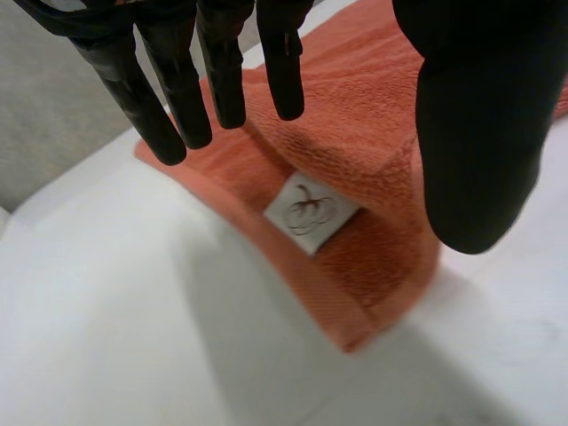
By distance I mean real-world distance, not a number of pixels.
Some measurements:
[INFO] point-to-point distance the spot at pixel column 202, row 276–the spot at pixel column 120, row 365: 0.059 m
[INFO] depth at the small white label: 0.182 m
